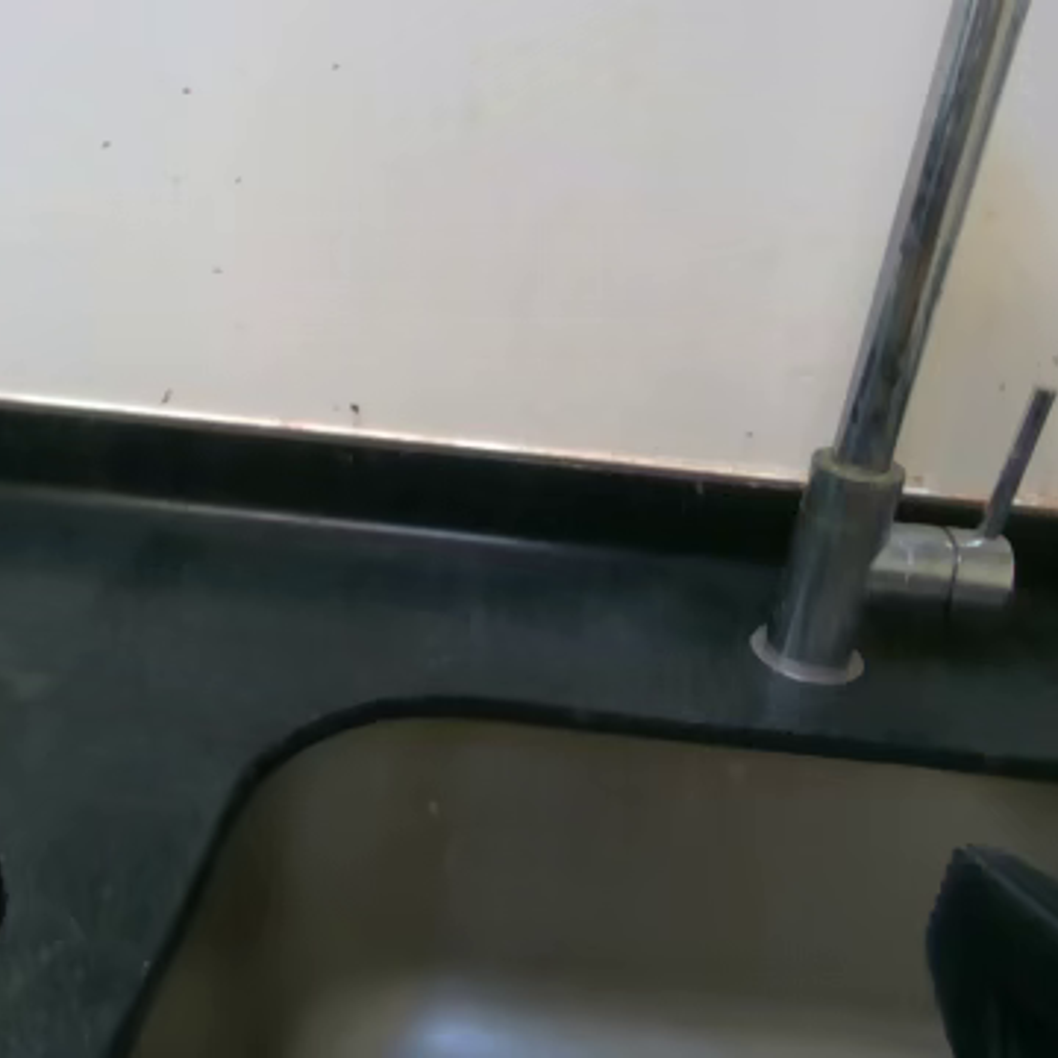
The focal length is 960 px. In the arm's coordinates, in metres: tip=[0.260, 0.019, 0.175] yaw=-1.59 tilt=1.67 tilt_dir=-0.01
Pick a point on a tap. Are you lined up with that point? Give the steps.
Tap: at (889, 383)
Spot straight below the gripper: below the image
Gap right in the image ≈ 0.140 m
Gap up in the image ≈ 0.282 m
Image right, in the arm's axes = (cos(yaw), sin(yaw)) = (cos(-1.59), sin(-1.59)) = (-0.019, -1.000)
Image up, in the arm's axes = (-sin(yaw), cos(yaw)) = (1.000, -0.019)
Move = gap right × image right + gap up × image up = 0.140 × (-0.019, -1.000) + 0.282 × (1.000, -0.019) = (0.279, -0.145) m
Goal = tip + move = (0.260, 0.019) + (0.279, -0.145) = (0.539, -0.126) m
Distance to move = √(0.279² + (-0.145)²) = 0.314 m
Lined up (within 0.02 m)? 0.314 ≥ 0.02, so no
